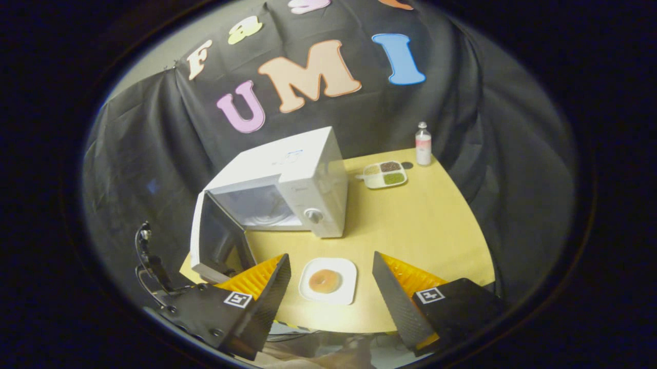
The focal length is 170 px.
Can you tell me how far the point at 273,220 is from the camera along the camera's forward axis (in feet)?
1.779

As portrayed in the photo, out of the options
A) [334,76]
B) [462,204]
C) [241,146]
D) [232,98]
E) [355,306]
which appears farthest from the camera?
[241,146]

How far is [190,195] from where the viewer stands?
79.6 centimetres

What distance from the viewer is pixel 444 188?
47.9cm

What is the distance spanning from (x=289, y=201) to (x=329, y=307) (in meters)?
0.305

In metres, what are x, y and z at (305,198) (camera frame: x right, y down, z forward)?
(-0.052, 0.023, 0.356)

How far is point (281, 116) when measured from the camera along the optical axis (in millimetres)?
677

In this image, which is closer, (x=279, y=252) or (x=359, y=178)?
(x=279, y=252)

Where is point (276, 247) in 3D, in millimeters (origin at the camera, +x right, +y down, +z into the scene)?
(-173, 219, 490)

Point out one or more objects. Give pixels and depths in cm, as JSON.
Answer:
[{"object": "small bottle", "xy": [422, 144], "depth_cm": 54.7}, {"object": "worktop", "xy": [431, 225], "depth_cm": 38.9}, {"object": "divided tray", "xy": [385, 174], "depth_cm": 62.6}, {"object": "white plate", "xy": [328, 281], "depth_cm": 32.7}, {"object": "microwave", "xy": [287, 184], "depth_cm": 33.2}]

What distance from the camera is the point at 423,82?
48.1 cm

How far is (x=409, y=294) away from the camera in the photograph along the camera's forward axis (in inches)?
2.91

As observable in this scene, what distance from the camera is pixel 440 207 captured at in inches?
16.77

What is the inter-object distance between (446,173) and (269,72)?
2.952 feet

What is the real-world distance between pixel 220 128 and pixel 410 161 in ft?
3.367

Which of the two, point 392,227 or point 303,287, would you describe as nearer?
point 303,287

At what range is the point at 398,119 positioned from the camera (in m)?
0.638

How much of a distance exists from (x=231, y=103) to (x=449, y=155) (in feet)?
4.011
